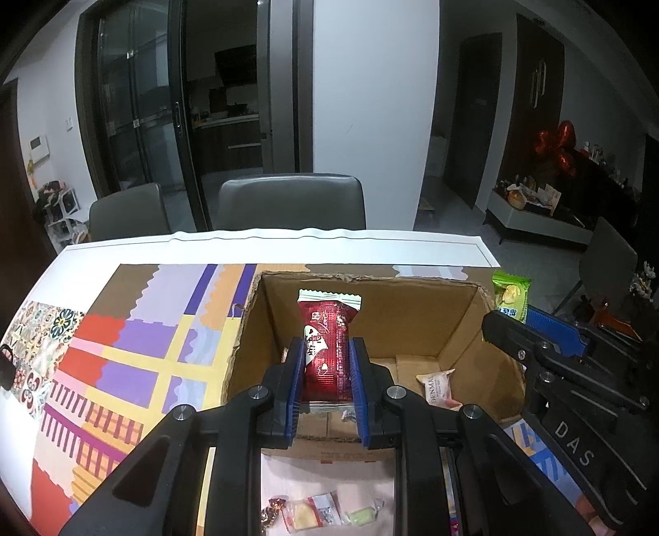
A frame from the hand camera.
(1) Depth check: which is nearer the camera, the red snack packet or the spot at pixel (354,168)?
Solution: The red snack packet
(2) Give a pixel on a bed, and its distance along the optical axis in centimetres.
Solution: Not in this picture
(3) The cardboard box located at (453,330) from the spot at pixel (165,369), distance? Roughly is fine.
Solution: Approximately 40 cm
